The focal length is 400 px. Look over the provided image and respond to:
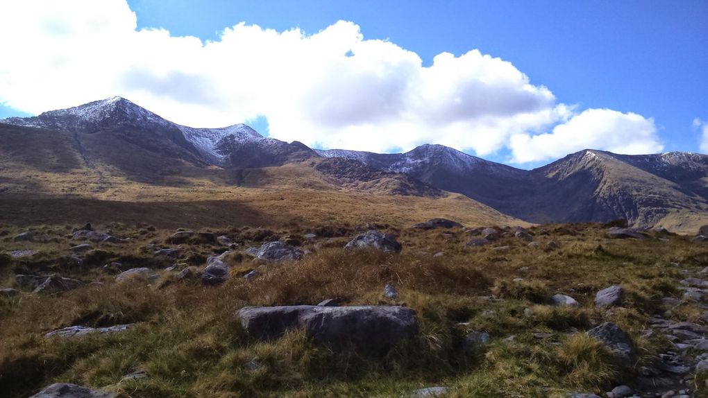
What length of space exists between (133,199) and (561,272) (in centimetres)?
8071

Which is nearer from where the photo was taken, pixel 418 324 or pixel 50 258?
pixel 418 324

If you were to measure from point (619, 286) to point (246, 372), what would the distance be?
9543 millimetres

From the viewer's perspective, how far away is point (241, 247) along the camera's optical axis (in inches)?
928

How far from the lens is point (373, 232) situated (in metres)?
18.8

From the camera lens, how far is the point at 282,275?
1040 centimetres

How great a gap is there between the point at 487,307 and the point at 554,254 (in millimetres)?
9548

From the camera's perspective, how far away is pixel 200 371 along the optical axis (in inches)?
247

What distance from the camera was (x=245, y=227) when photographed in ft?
117

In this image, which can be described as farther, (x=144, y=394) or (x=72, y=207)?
(x=72, y=207)

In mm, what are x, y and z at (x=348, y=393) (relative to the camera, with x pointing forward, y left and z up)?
(5832, 86, -2849)

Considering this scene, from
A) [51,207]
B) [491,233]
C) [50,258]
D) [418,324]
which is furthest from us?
[51,207]

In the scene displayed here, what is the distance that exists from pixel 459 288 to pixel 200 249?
16.2 m

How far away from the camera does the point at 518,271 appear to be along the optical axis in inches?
535

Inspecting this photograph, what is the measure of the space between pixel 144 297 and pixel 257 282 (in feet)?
8.46

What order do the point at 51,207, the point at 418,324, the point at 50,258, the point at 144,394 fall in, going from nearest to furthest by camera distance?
the point at 144,394 < the point at 418,324 < the point at 50,258 < the point at 51,207

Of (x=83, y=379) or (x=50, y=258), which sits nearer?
(x=83, y=379)

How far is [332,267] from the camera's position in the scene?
36.1 ft

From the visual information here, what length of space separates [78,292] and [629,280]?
15355 mm

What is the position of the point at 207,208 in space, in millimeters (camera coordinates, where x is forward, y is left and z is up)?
(50969, 18686, -1198)

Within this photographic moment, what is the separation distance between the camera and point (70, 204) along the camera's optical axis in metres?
37.2

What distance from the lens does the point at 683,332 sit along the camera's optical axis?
7.86m

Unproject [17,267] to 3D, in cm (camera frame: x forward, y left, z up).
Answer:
(1470, 1243, -252)
